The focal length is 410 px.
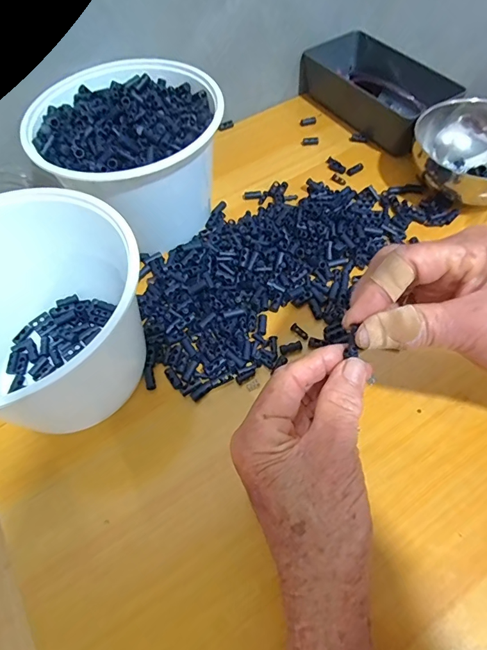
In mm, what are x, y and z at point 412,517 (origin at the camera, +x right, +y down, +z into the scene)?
(113, 129, 274)

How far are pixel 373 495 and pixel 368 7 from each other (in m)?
0.554

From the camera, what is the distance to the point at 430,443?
30.0 cm

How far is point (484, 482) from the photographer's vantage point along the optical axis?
0.283 meters

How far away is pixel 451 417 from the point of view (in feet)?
1.013

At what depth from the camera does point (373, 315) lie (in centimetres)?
22.0

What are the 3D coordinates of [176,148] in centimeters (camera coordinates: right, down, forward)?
(-5.6, -14.7, 34.0)

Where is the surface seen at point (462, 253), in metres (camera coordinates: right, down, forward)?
(0.113, -0.037, 0.212)

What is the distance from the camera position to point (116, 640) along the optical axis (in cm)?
24.4

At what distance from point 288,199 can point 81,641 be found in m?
0.403

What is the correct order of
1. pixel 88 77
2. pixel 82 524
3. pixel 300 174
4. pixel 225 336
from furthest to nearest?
pixel 300 174 > pixel 88 77 > pixel 225 336 > pixel 82 524

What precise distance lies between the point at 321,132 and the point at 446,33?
0.285 metres

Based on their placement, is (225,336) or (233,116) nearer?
(225,336)

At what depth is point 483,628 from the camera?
242mm

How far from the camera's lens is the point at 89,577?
26.2cm

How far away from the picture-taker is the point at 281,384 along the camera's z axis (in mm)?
221

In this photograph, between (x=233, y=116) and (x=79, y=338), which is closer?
(x=79, y=338)

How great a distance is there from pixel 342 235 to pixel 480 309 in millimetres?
206

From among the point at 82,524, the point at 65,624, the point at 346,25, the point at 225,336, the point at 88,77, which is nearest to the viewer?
the point at 65,624

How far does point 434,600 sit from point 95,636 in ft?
0.677

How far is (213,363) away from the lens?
33.2 centimetres

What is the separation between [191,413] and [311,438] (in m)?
0.136

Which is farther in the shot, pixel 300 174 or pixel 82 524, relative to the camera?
pixel 300 174
